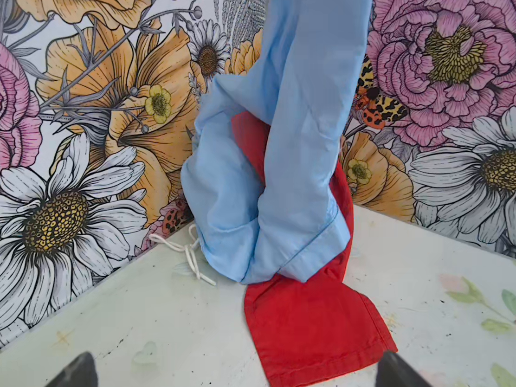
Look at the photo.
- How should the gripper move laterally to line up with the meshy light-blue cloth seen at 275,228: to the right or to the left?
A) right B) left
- A) right
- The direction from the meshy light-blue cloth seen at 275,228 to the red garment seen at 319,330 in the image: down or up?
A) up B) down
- B) down
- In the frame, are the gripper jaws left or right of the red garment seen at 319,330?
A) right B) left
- B) left
